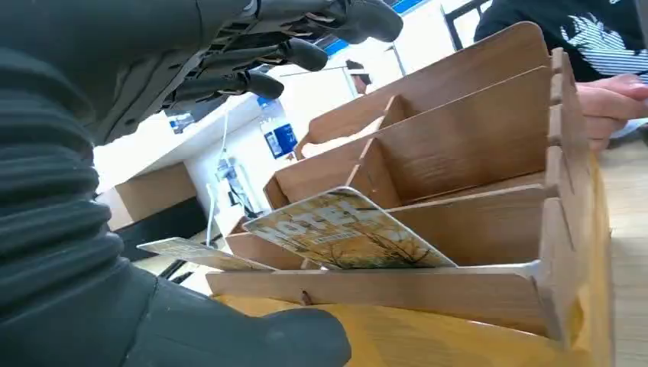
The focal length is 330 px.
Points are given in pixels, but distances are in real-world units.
The distance separating point column 610, row 98 and point column 613, row 101 is roughly 0.3 cm.
Point column 610, row 98 is at a depth of 25.3 cm.
Along the camera's viewing axis, point column 613, row 101 is 25.3 cm out.
